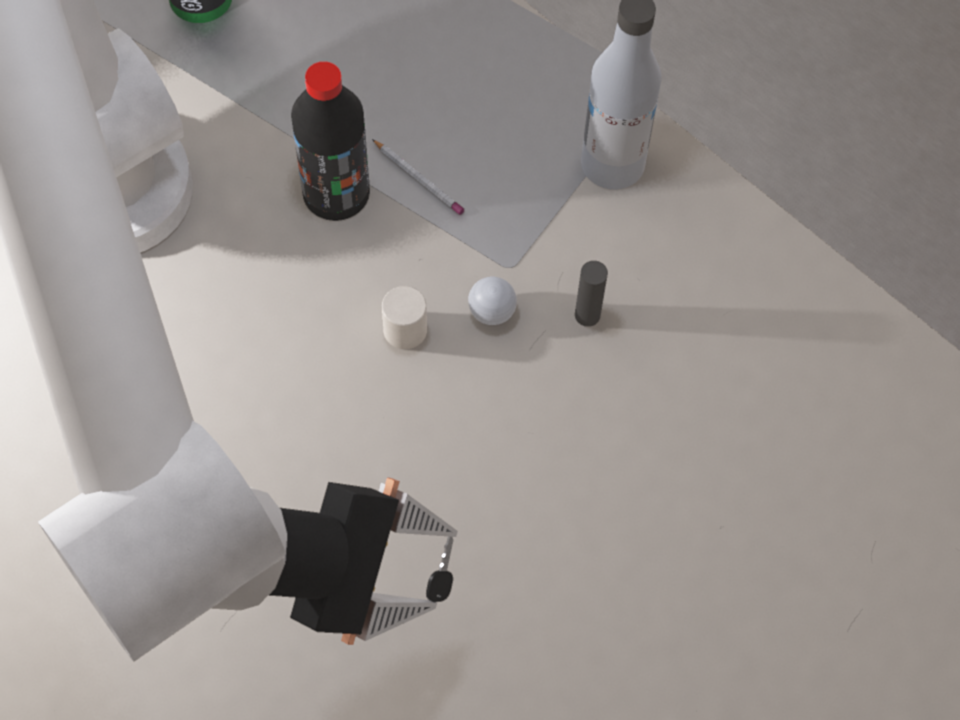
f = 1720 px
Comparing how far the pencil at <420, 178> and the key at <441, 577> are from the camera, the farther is the pencil.
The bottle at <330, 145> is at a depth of 1.46 m.
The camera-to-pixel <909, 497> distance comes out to 1.46 m.
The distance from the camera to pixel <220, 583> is 1.09 m.
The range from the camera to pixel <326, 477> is 1.46 m.
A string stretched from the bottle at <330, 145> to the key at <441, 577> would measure 0.39 m.
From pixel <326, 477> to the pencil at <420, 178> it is 0.30 m.
